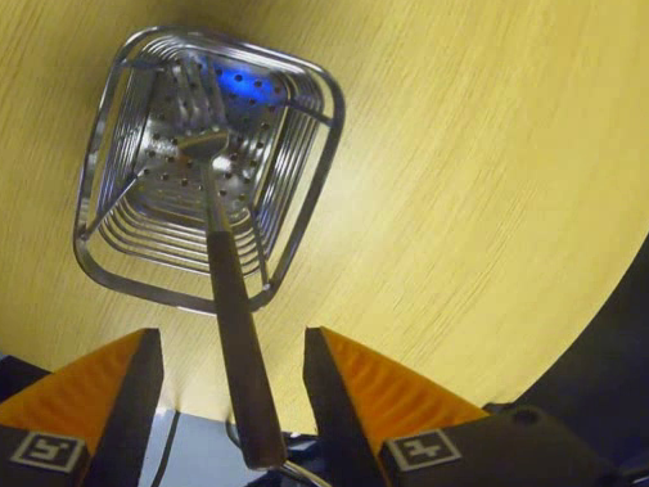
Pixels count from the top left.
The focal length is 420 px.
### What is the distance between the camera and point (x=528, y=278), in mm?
Approx. 297 mm.

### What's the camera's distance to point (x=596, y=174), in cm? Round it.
Approx. 27 cm.

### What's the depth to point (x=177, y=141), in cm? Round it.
Approx. 20 cm.

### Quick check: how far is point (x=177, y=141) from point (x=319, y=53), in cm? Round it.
Approx. 9 cm.

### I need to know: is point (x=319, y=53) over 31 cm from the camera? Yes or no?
No.

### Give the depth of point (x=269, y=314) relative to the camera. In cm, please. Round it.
Approx. 26 cm.

